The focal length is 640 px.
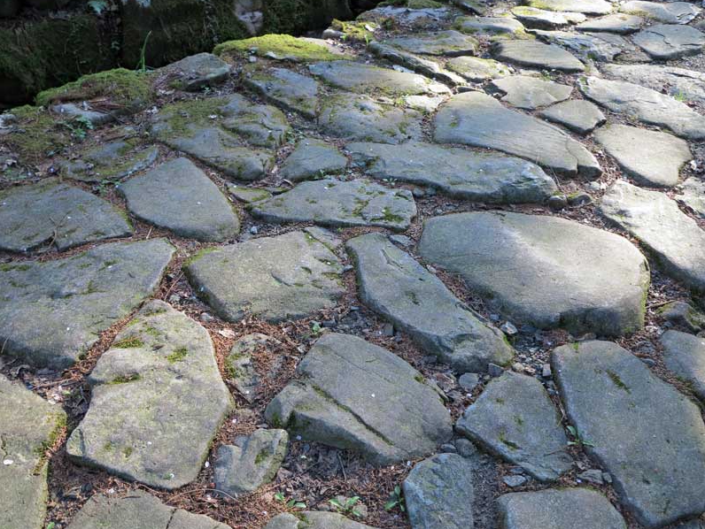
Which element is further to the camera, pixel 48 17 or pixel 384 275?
pixel 48 17

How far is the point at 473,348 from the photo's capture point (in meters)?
1.81

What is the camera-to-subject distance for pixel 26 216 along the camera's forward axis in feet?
7.39

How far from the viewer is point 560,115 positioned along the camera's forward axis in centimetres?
316

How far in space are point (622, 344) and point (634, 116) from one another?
5.82ft

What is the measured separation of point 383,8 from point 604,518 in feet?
12.6

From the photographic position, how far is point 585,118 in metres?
3.14

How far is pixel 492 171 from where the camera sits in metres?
2.60

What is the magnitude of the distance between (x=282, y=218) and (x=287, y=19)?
267 cm

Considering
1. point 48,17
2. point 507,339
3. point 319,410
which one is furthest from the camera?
point 48,17

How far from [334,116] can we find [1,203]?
4.69ft

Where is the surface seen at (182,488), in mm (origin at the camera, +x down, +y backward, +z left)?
(495, -1416, 374)

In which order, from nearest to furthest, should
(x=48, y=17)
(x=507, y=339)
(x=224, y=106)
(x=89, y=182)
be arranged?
(x=507, y=339) → (x=89, y=182) → (x=224, y=106) → (x=48, y=17)

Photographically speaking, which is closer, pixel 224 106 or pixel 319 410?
pixel 319 410

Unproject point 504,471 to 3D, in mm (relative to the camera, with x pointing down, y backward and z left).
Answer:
(489, -1511, -358)

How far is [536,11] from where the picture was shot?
4.45 m

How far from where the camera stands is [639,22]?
4451 mm

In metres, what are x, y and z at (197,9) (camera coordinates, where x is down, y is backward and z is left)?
(-1.62, -4.07, 0.98)

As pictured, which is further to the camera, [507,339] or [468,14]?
[468,14]

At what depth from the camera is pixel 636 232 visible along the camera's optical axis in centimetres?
236

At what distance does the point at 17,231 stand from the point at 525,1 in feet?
12.8

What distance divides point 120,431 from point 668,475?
1.29 m

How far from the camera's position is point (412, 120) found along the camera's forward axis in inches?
119
